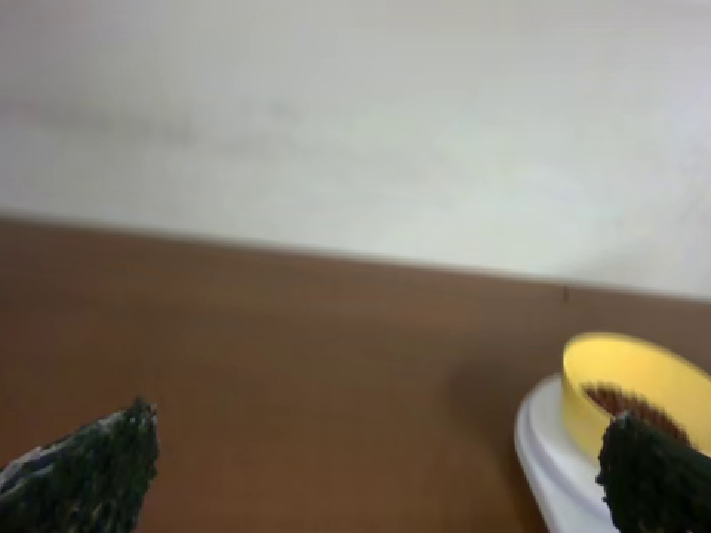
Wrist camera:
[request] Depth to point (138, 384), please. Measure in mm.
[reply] Maybe 378 mm.
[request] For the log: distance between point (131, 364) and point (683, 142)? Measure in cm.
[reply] That's roughly 66.2 cm.
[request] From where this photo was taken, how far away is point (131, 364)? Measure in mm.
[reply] It's about 396 mm away.
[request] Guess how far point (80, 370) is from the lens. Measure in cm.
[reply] 38.3 cm.
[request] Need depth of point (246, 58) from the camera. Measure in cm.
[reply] Looks like 52.5 cm.
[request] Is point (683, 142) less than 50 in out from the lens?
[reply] Yes.
